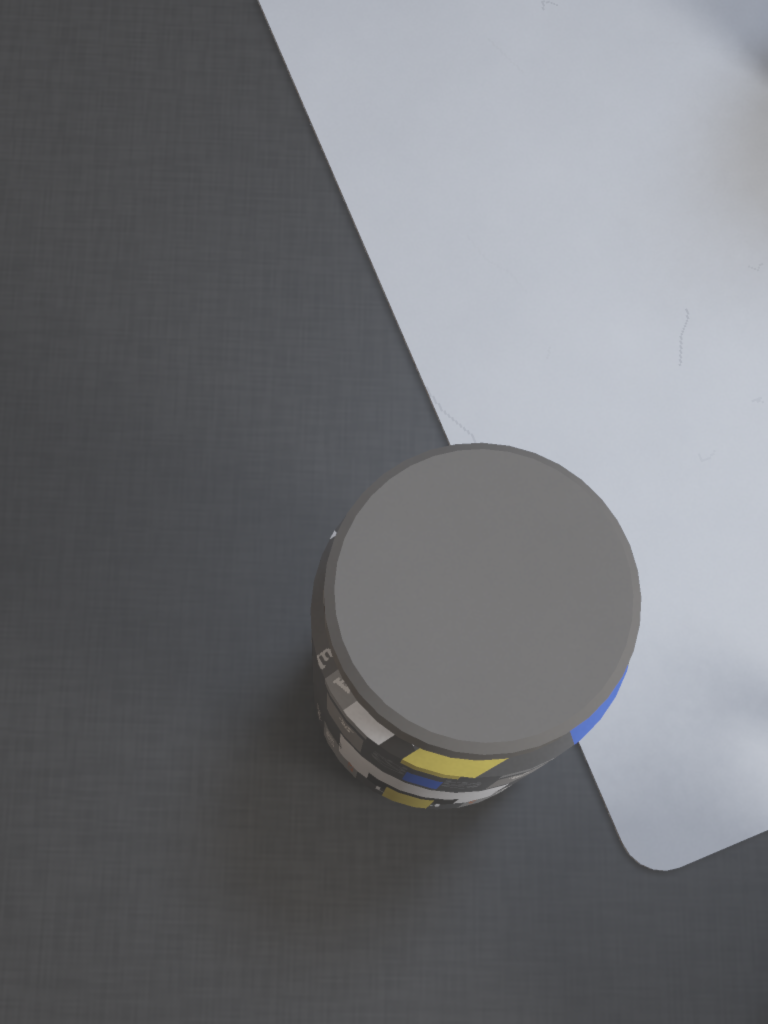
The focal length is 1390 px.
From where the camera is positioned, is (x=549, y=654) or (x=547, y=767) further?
(x=547, y=767)

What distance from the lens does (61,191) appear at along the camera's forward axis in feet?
1.38

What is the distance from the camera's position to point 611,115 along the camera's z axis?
1.420 feet

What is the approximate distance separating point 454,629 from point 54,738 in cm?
15.7

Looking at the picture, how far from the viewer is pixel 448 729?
257 mm

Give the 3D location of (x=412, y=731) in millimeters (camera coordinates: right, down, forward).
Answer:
(5, 41, 258)

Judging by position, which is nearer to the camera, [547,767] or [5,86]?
[547,767]

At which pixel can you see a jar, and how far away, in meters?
(469, 623), 0.263 meters

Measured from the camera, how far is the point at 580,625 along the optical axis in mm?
264

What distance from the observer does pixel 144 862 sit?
36.8 cm

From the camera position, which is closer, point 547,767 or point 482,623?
point 482,623

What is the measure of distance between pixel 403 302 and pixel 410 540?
0.527 ft

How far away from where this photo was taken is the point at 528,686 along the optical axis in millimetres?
260

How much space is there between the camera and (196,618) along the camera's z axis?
38.6 cm

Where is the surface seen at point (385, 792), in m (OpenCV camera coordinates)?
(0.000, 0.072, 0.355)

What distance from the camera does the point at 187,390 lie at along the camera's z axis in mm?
404

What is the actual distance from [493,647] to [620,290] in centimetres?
18.7
